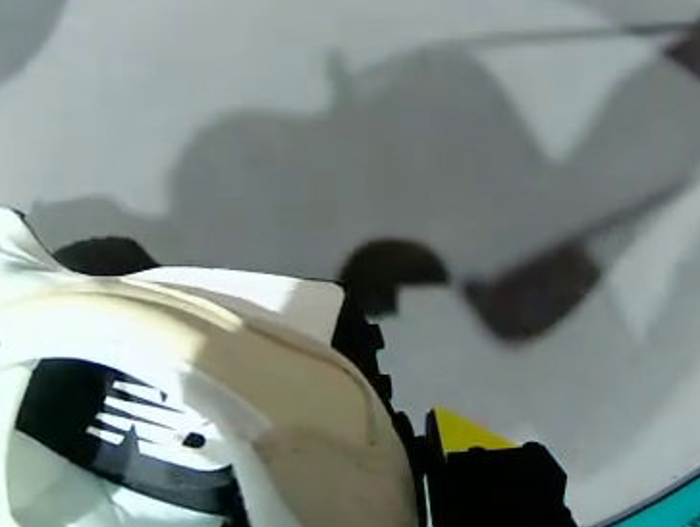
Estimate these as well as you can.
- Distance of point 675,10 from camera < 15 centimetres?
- No
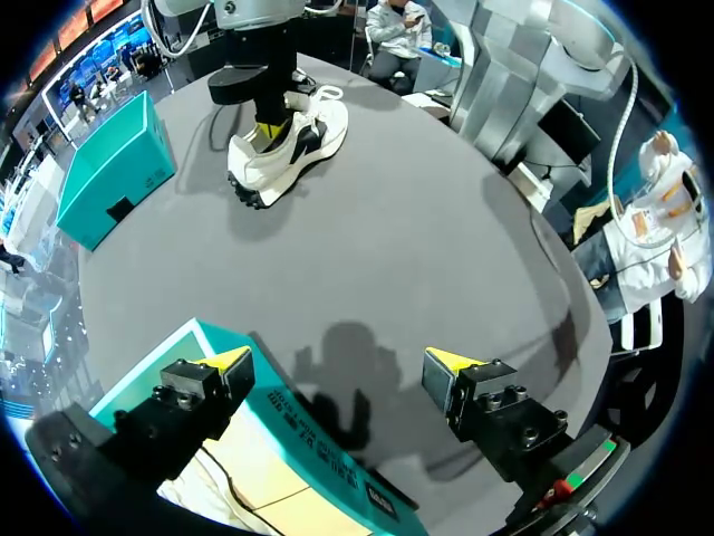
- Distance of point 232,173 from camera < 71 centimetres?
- Yes
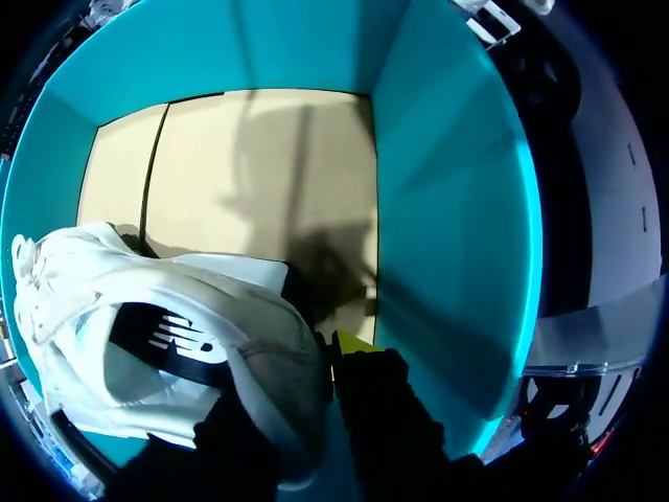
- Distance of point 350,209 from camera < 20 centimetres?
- Yes
